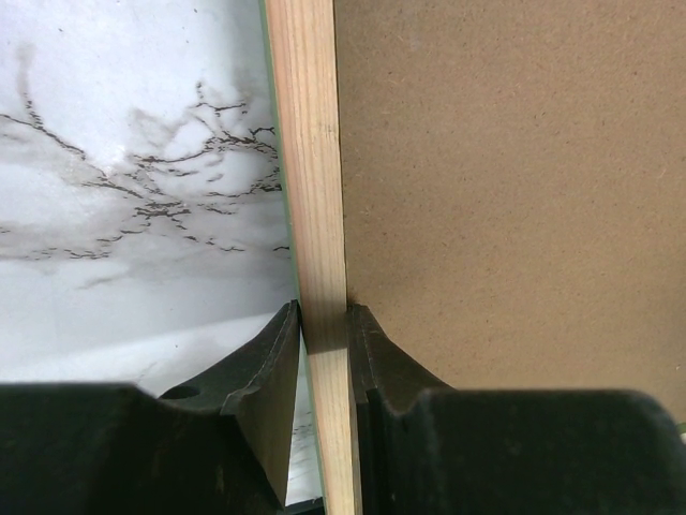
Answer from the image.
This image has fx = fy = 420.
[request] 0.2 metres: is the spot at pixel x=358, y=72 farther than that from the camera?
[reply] No.
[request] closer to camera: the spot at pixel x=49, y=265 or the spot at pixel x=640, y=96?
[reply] spot at pixel x=49, y=265
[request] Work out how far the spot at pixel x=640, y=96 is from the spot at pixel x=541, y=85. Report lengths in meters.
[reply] 0.042
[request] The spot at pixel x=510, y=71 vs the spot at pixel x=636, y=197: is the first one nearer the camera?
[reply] Yes.
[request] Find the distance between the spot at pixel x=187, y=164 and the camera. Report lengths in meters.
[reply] 0.121
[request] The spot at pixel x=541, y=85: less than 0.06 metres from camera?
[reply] No.
